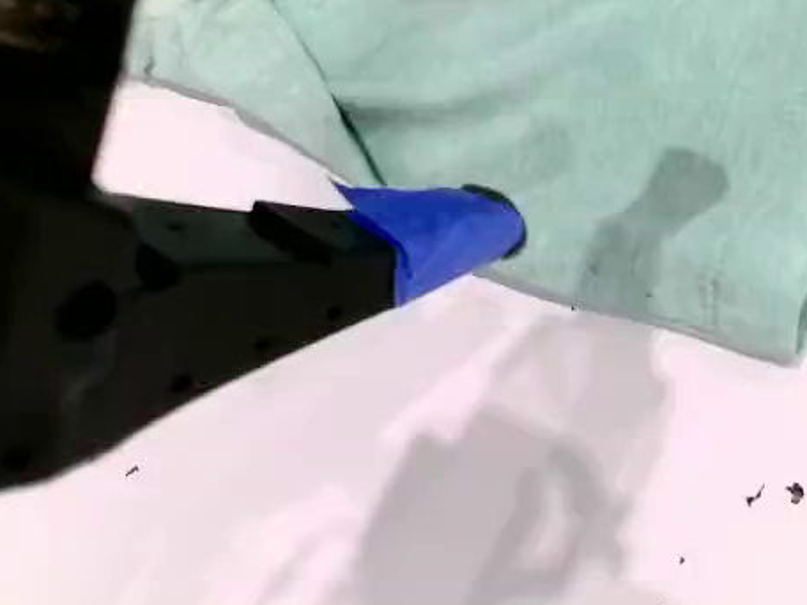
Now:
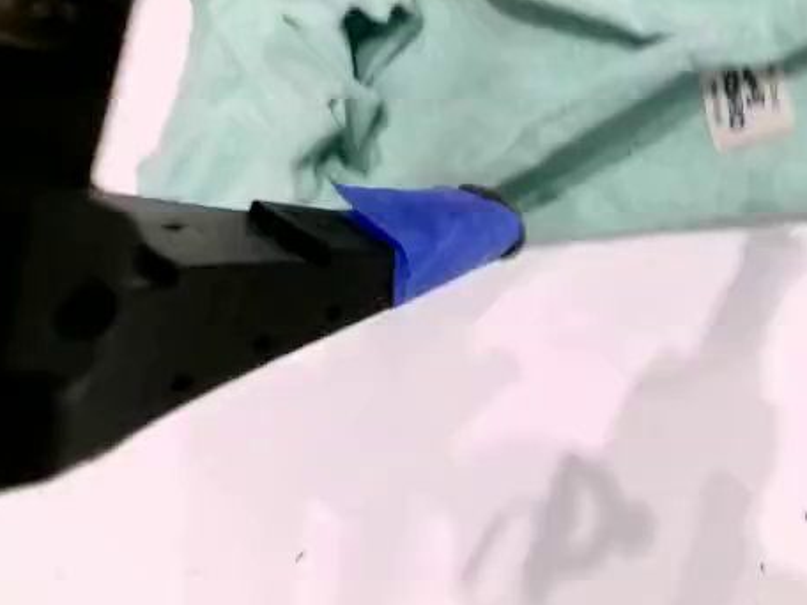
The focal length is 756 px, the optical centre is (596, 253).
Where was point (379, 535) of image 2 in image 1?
[193, 488]
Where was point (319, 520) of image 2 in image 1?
[129, 459]
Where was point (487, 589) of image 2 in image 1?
[297, 577]
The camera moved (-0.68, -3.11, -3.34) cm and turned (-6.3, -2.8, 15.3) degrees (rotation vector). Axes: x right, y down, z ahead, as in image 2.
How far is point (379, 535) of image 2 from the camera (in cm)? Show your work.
Match in image 1: (193, 488)
Lens distortion: too large to triangulate
Estimated depth ≈ 24.7 cm
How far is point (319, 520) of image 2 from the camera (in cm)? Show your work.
Match in image 1: (129, 459)
Lens distortion: too large to triangulate
Estimated depth ≈ 26.3 cm
